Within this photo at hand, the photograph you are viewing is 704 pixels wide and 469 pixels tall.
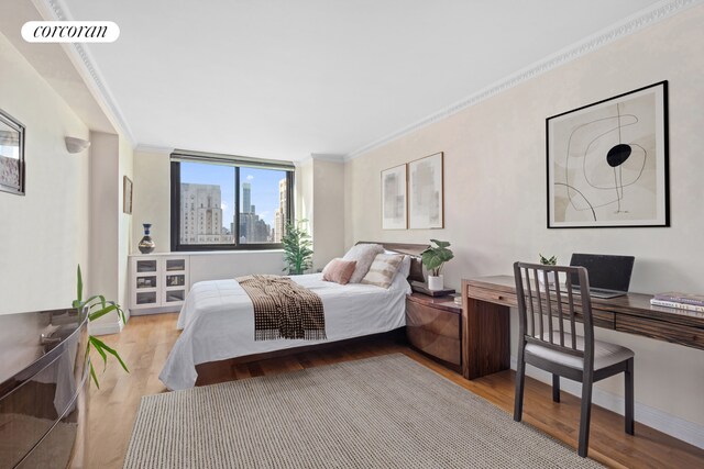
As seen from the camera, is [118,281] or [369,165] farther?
[369,165]

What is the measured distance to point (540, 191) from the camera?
2.62 m

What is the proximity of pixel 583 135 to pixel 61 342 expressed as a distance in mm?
2996

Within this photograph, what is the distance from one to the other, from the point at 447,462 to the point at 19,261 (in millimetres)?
2845

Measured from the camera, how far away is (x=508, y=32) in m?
2.19

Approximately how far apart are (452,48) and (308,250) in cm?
370

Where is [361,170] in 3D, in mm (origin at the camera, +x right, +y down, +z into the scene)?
(142, -970, 5184)

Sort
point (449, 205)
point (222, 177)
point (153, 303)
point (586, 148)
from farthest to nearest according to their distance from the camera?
1. point (222, 177)
2. point (153, 303)
3. point (449, 205)
4. point (586, 148)

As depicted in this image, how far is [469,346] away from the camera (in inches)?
106

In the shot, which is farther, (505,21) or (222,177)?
(222,177)

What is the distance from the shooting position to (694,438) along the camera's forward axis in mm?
1857

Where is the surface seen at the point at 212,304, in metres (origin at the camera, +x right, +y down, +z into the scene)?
(-1.10, 0.56, 2.71)

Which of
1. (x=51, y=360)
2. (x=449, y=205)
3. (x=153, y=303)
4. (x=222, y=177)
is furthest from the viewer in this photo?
(x=222, y=177)

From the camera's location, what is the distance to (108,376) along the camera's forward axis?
273cm

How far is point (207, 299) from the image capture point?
9.55 ft

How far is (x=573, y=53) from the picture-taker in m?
2.38

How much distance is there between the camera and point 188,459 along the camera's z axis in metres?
1.75

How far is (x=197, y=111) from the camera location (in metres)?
3.54

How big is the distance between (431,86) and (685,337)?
7.96ft

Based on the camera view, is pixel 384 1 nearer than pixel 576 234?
Yes

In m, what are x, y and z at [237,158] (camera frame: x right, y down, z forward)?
(-1.88, -1.24, 5.57)

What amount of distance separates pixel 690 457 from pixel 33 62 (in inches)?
179

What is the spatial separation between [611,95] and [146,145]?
5.35 meters
